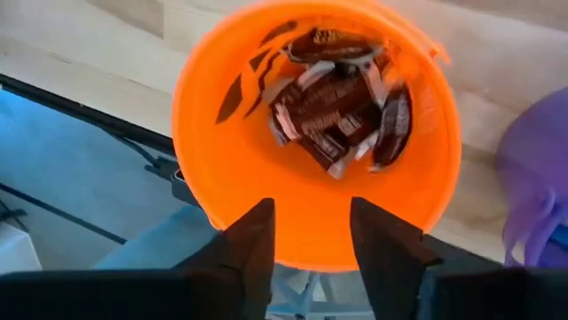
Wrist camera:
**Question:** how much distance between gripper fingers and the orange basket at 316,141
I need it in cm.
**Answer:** 12.2 cm

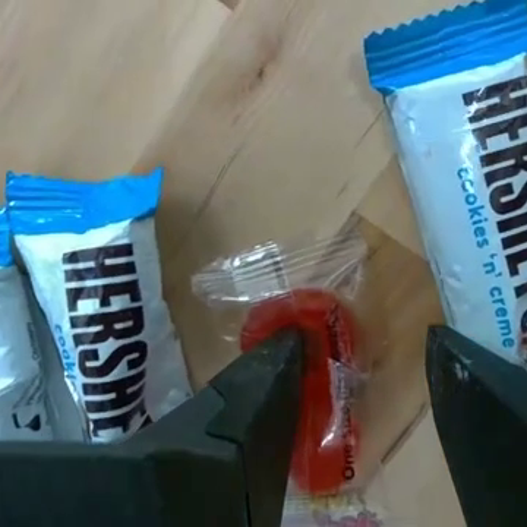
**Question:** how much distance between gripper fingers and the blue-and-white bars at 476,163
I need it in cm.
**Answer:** 4.8 cm

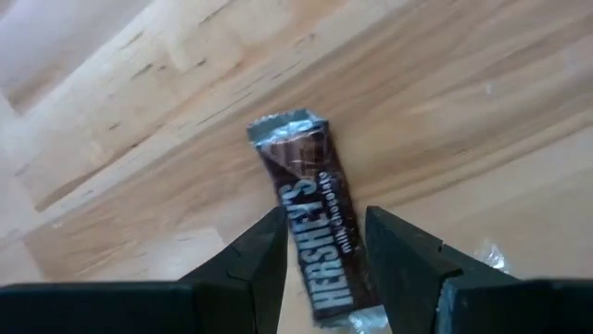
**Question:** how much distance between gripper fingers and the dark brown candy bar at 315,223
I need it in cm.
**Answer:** 1.1 cm

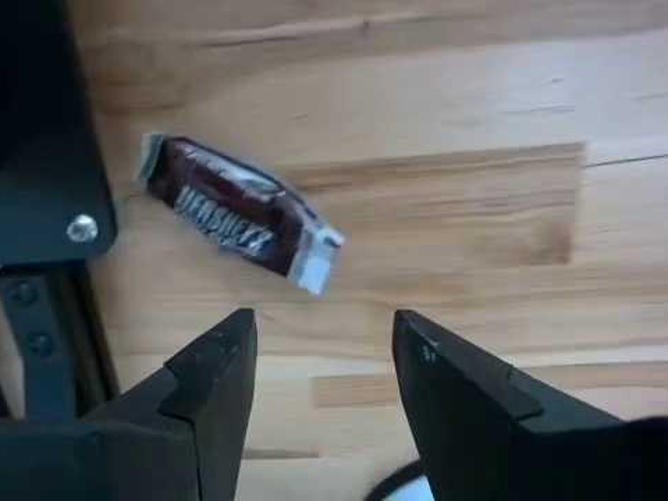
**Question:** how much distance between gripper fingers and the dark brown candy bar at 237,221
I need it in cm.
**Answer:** 5.8 cm

